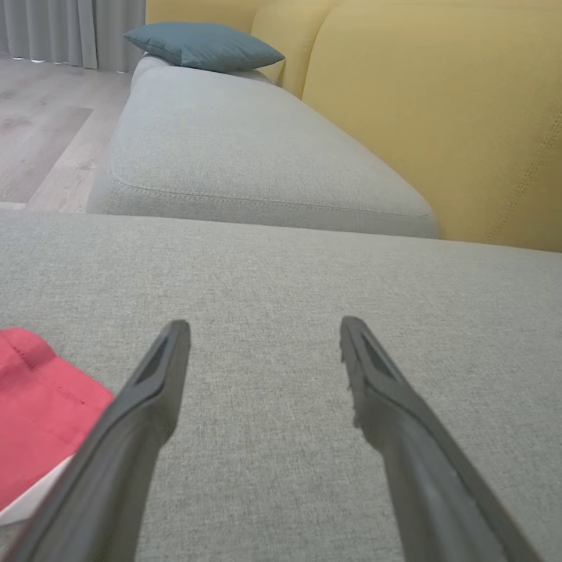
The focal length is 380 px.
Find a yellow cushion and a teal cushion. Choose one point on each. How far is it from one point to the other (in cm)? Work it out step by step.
Yellow cushion: pixel (528, 102), depth ≈ 53.7 cm
Teal cushion: pixel (195, 44), depth ≈ 137.7 cm
Gap across the image ≈ 90.3 cm
Depth gap = 137.7 - 53.7 = 84.0 cm
Straight-line distance = √(gap across the image² + depth gap²) = √(90.3² + 84.0²) = 123.3 cm
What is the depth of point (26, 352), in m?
0.180
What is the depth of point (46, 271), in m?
0.254
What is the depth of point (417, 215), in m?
0.628
